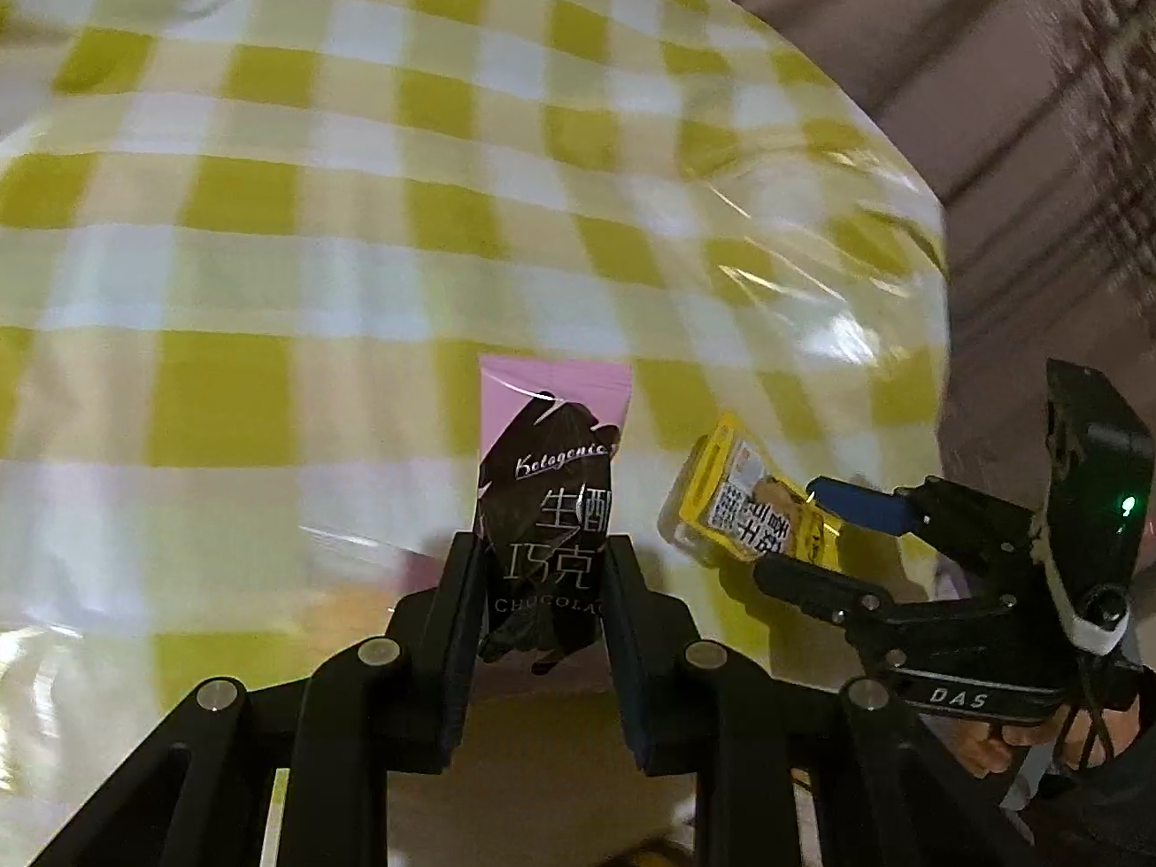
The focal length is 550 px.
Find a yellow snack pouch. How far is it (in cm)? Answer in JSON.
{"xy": [743, 507], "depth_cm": 20.5}
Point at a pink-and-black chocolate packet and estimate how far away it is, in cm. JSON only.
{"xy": [549, 498], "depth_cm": 11.6}
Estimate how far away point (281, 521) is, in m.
0.164
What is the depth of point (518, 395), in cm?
11.9
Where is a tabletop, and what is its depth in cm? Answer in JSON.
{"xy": [239, 197], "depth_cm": 21.9}
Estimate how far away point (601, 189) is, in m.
0.369
